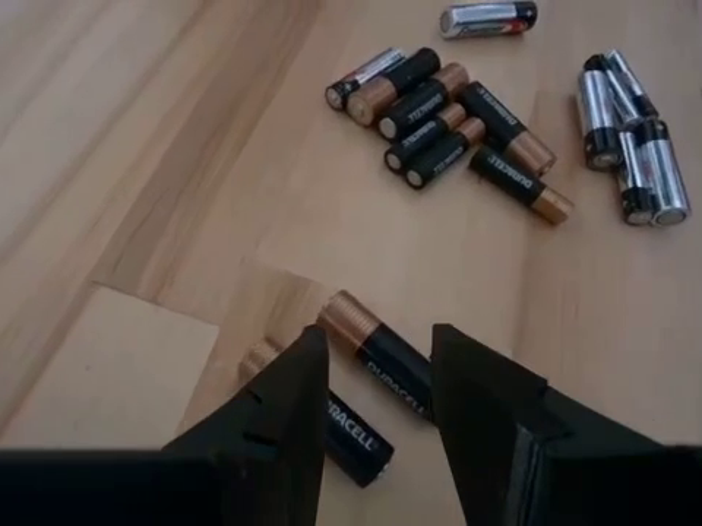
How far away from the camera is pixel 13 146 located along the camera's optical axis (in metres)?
0.16

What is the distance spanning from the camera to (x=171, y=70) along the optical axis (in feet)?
0.64

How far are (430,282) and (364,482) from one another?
0.07 m

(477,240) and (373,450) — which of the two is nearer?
(373,450)

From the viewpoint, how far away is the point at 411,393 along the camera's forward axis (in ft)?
0.46

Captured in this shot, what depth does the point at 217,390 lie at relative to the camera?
0.14 meters

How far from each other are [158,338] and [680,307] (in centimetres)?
18.8

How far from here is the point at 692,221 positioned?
0.21 metres

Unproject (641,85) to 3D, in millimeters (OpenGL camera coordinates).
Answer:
(148, 91, -248)

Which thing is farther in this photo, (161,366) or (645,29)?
(645,29)

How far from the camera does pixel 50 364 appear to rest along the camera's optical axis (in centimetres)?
13.1

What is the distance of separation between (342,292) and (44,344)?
90mm

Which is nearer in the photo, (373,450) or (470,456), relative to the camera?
(470,456)

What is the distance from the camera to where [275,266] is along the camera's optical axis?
0.525ft

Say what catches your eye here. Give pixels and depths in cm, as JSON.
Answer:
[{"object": "black-and-copper battery", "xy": [386, 360], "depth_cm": 14.1}]

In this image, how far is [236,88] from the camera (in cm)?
19.6

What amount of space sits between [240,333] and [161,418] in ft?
0.11

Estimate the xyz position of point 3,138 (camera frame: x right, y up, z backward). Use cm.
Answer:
(-12.5, 4.5, -16.4)
